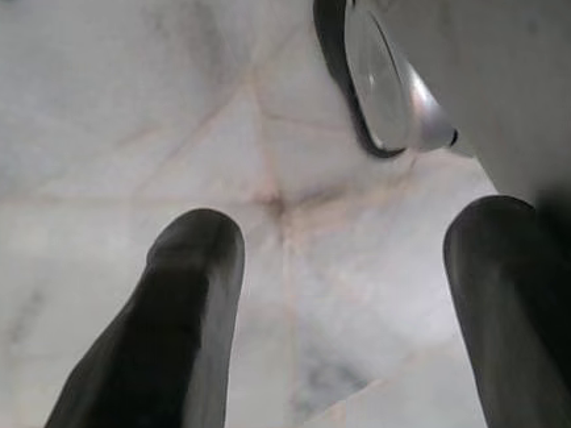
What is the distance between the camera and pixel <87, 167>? about 595 mm
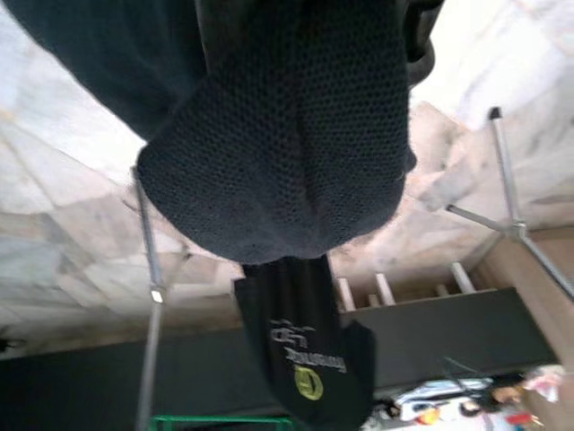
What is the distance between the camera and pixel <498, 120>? about 1081 mm
